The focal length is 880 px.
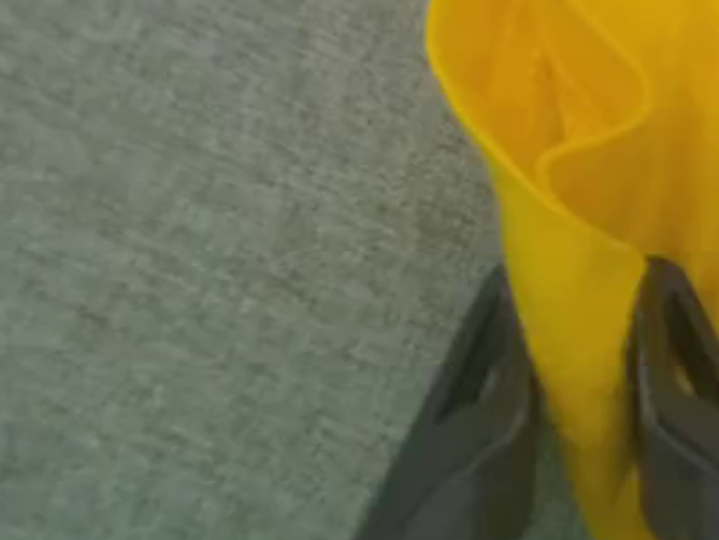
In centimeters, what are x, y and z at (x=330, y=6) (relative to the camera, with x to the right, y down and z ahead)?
(-0.4, -3.3, 11.3)

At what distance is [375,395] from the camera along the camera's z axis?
0.358ft

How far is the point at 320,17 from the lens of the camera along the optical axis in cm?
11.3

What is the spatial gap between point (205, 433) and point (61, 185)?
0.107 feet

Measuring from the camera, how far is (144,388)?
0.112 metres

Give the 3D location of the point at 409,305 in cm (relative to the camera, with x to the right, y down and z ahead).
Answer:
(0.6, 0.4, 10.9)

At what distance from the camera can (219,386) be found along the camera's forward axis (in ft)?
0.364

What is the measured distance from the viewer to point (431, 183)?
110mm

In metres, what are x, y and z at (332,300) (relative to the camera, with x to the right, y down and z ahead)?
(-0.003, 0.004, 0.110)

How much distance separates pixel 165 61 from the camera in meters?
0.114

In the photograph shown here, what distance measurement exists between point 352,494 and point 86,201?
45mm

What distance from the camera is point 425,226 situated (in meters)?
0.110

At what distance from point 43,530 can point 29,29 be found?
57mm

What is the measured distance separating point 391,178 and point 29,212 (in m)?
0.040

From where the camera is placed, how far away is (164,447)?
11.1 cm

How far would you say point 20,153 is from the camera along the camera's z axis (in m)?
0.114
